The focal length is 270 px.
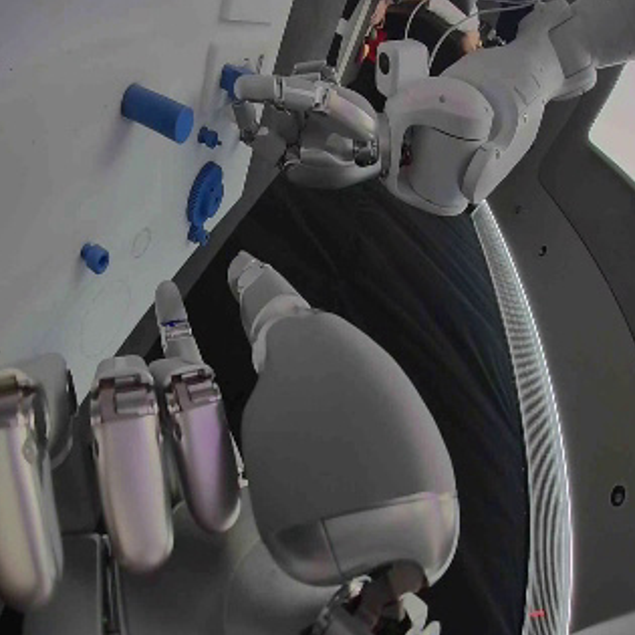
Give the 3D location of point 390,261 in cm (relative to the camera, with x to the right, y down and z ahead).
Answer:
(35.9, -21.9, 132.5)

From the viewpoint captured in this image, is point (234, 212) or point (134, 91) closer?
point (134, 91)

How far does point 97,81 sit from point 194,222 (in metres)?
0.200

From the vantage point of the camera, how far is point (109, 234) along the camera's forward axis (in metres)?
0.135

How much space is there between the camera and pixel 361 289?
108.7 cm

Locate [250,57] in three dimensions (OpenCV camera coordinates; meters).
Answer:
(-0.054, -0.211, 0.222)

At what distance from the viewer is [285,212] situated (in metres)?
1.095

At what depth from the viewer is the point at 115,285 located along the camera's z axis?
17.9 cm

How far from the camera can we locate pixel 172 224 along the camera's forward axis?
239mm

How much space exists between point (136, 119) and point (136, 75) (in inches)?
0.91

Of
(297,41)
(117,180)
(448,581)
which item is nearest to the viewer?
(117,180)

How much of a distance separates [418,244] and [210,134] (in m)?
1.592

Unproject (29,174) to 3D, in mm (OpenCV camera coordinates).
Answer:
(-111, -50, 61)

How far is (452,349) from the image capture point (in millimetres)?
1232

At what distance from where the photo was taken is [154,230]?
20.9 cm

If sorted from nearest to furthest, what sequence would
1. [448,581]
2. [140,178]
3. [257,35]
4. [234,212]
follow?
[140,178]
[257,35]
[234,212]
[448,581]

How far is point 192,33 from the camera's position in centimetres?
13.0

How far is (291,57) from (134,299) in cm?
37.2

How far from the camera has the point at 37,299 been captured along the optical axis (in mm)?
88

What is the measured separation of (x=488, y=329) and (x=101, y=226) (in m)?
1.915

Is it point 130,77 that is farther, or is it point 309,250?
point 309,250

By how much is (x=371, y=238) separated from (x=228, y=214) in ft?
3.356

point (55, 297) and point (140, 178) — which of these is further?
point (140, 178)
